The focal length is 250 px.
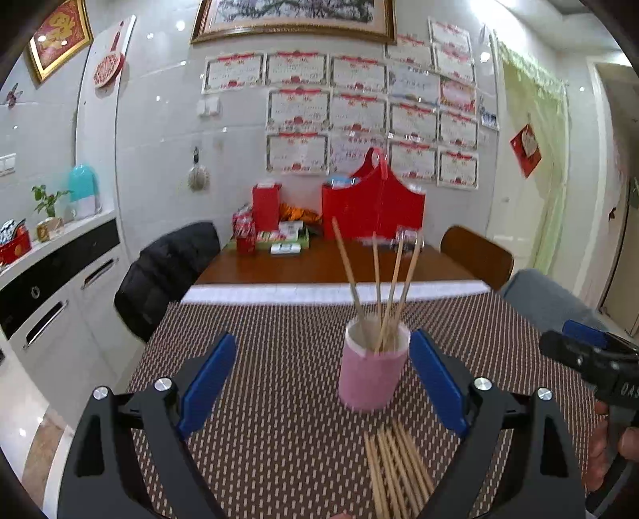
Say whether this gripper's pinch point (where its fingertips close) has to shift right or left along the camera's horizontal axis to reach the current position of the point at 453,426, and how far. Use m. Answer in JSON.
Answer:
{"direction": "right", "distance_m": 0.044}

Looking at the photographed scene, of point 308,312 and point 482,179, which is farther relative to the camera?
point 482,179

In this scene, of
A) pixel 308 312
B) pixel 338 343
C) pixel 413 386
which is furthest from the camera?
pixel 308 312

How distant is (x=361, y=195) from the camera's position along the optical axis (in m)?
0.887

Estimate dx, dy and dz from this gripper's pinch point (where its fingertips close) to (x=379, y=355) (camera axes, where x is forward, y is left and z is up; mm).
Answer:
(122, -64, -62)

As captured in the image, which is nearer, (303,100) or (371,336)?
(371,336)

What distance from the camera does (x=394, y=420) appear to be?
27.4cm

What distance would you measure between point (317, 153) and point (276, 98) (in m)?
0.320

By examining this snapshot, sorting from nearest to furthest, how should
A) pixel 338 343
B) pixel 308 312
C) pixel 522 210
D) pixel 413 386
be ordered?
pixel 413 386, pixel 338 343, pixel 308 312, pixel 522 210

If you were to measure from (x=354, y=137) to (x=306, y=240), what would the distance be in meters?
0.536

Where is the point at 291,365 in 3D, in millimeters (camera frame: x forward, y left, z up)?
(370, 48, -156)

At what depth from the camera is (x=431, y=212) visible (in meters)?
1.159

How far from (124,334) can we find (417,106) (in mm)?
1901

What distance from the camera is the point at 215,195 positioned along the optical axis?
1.015 m

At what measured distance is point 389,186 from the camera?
87.2cm

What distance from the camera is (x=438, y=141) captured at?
1005mm

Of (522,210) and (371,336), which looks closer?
(371,336)

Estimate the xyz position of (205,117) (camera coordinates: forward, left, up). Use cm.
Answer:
(86.0, 51.9, 66.7)

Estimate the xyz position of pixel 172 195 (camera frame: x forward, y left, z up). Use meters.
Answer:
(0.985, 0.709, 0.343)

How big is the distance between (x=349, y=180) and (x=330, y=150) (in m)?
0.158

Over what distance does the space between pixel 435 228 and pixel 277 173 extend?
2.766 feet

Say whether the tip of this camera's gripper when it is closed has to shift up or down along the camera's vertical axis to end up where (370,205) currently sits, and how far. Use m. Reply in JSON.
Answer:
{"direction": "up", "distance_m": 0.271}

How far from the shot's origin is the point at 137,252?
3.503 feet

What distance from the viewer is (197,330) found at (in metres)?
0.424

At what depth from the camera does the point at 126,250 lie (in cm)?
105.0

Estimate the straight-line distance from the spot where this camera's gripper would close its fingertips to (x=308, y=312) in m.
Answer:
0.382

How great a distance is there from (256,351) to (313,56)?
1155mm
